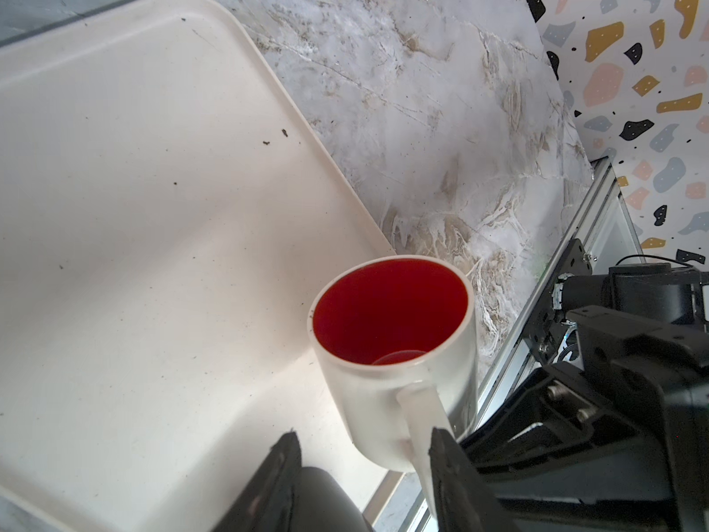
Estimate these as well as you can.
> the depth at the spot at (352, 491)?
253 mm
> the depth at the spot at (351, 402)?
128 mm
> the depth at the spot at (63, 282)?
180 mm
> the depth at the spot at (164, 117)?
212 mm
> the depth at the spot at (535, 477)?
105 mm
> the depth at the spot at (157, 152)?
208 mm
